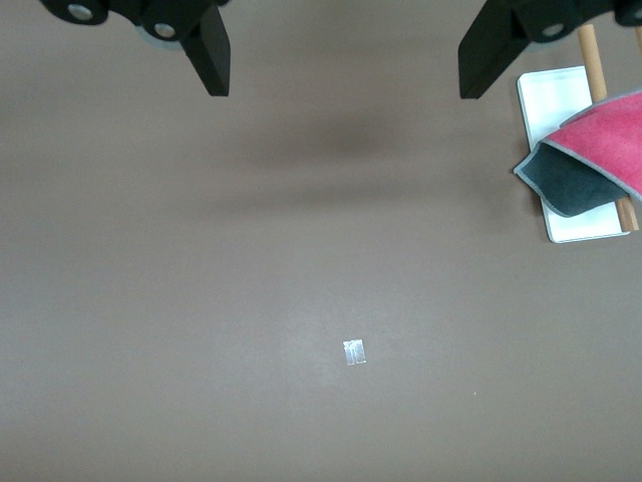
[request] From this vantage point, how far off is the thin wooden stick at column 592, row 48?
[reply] Approximately 0.444 m.
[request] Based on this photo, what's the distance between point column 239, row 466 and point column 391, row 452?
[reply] Approximately 0.195 m.
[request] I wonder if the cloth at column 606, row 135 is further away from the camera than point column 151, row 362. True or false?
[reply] False.
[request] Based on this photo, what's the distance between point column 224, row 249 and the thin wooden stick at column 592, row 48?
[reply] Approximately 0.507 m.
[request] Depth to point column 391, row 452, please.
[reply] Approximately 0.490 m.
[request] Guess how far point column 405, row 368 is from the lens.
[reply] Approximately 0.504 m.
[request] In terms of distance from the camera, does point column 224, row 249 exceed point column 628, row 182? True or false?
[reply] True.
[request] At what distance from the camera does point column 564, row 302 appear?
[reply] Approximately 0.512 m.
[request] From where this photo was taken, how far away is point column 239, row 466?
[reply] Approximately 0.490 m.
